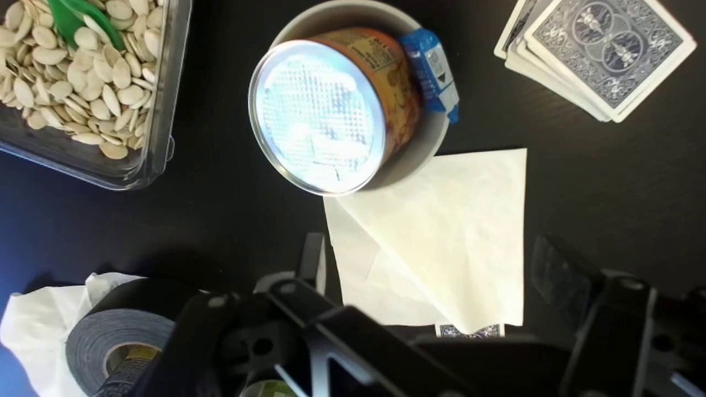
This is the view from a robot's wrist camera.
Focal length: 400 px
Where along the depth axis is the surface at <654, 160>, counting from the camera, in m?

around 0.30 meters

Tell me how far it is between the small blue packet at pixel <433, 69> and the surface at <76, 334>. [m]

around 0.38 meters

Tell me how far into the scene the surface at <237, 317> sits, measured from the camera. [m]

around 0.10 meters

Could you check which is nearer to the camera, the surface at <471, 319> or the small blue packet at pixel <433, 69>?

the small blue packet at pixel <433, 69>

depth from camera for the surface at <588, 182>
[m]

around 0.31 meters

